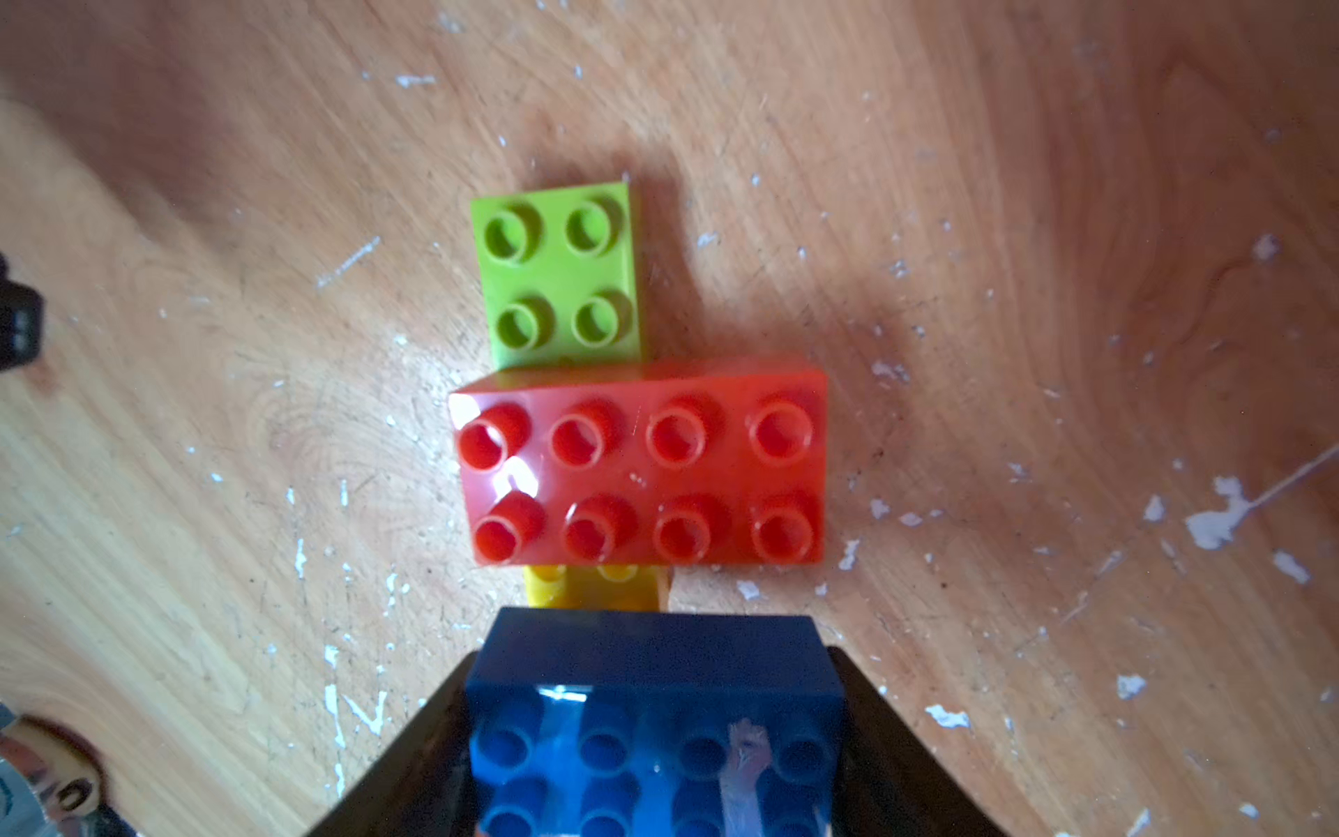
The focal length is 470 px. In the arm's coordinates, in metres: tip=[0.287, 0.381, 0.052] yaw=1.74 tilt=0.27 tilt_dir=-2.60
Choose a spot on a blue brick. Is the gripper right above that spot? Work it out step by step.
Blue brick: pixel (630, 713)
Where the gripper would land: (659, 676)
Error right in the image: about -0.002 m
Error up in the image: about 0.012 m (measured in the arm's xy plane; from this camera angle, the point appears below the landing spot)
Image right, in the arm's axes = (cos(yaw), sin(yaw)) = (cos(1.74), sin(1.74)) = (-0.168, 0.986)
Image up, in the arm's axes = (-sin(yaw), cos(yaw)) = (-0.986, -0.168)
Move = error right * image right + error up * image up = -0.002 * (-0.168, 0.986) + 0.012 * (-0.986, -0.168) = (-0.011, -0.004) m
Target = tip + move = (0.287, 0.381) + (-0.011, -0.004) = (0.276, 0.377) m
Distance to move = sqrt((-0.011)^2 + (-0.004)^2) = 0.012 m
Lined up (within 0.02 m)? 0.012 < 0.02, so yes
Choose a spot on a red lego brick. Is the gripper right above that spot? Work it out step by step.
Red lego brick: pixel (630, 463)
Where the gripper would land: (659, 676)
Error right in the image: about -0.005 m
Error up in the image: about 0.043 m
Image right, in the arm's axes = (cos(yaw), sin(yaw)) = (cos(1.74), sin(1.74)) = (-0.168, 0.986)
Image up, in the arm's axes = (-sin(yaw), cos(yaw)) = (-0.986, -0.168)
Move = error right * image right + error up * image up = -0.005 * (-0.168, 0.986) + 0.043 * (-0.986, -0.168) = (-0.042, -0.012) m
Target = tip + move = (0.287, 0.381) + (-0.042, -0.012) = (0.245, 0.369) m
Distance to move = sqrt((-0.042)^2 + (-0.012)^2) = 0.044 m
Lined up (within 0.02 m)? 0.044 >= 0.02, so no
